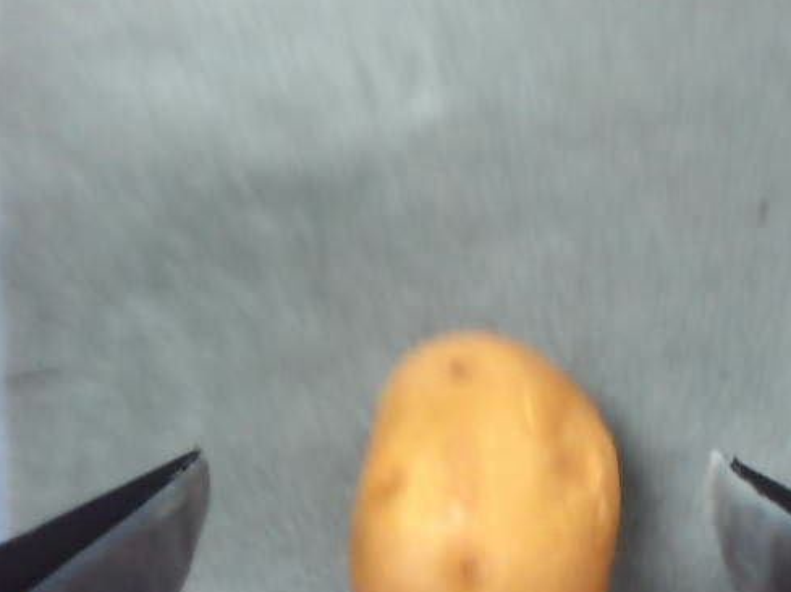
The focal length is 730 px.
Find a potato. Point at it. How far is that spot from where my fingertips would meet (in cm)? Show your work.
Where the fingertips would meet: at (471, 470), depth: about 13.4 cm
Potato: at (486, 518), depth: about 15.1 cm
Ahead = object depth - fingertip depth = 15.1 - 13.4 = 1.7 cm
Right of the fingertips: about 0.3 cm
Down from the fingertips: about 1.3 cm
Total distance = sqrt(ahead^2 + right^2 + down^2) = sqrt(1.7^2 + 0.3^2 + 1.3^2) = 2.2 cm
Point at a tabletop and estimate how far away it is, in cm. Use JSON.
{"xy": [589, 154], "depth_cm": 26.0}
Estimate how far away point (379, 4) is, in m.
0.294
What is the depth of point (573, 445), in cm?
16.1
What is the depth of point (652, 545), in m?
0.202
